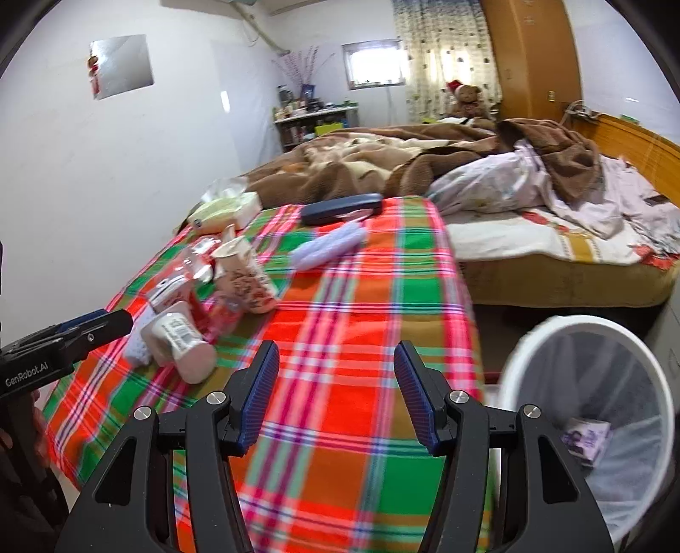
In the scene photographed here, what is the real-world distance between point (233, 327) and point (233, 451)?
0.730ft

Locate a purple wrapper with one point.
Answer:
[586, 438]

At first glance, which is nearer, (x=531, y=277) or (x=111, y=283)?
(x=531, y=277)

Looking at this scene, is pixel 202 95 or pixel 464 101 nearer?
pixel 202 95

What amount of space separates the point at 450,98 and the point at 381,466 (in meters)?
2.76

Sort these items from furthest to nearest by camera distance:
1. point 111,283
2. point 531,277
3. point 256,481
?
point 111,283 > point 531,277 > point 256,481

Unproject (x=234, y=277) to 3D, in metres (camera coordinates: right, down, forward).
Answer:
(-0.100, -0.005, 0.253)

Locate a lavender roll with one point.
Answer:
[332,246]

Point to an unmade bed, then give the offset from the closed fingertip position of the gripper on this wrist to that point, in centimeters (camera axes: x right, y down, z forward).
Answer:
(531, 238), offset (47.0, -14.2, 35.9)

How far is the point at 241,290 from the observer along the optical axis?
10.34 inches

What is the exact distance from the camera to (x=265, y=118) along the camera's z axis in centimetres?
196.6

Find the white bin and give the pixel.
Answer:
(552,327)

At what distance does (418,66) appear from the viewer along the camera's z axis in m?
1.72

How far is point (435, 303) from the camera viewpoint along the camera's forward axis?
0.25m

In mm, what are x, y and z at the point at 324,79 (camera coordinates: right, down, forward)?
(-91, -2051, 2072)

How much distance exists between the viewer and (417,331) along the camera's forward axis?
0.746 feet

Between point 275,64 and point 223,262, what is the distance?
9.167 ft

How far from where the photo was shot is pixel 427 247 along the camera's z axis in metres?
0.33

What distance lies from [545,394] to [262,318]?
33.3cm

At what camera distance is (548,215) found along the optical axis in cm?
55.9

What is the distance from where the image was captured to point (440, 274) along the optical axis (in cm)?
28.4
